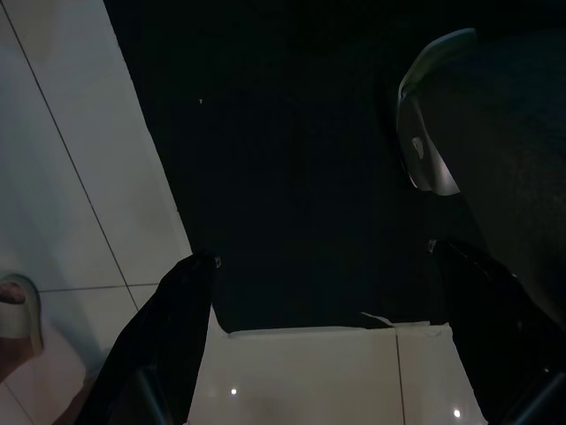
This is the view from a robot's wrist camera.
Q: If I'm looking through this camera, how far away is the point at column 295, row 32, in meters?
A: Approx. 0.528 meters.
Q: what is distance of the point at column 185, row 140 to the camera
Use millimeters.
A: Approx. 629 millimeters.
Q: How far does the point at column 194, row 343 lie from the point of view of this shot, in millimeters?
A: Approx. 76 millimeters.
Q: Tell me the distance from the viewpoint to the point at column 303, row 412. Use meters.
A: Approx. 0.853 meters.
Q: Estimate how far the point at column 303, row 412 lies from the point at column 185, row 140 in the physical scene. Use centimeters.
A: Approx. 67.9 centimeters.
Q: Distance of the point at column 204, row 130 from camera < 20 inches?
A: No.
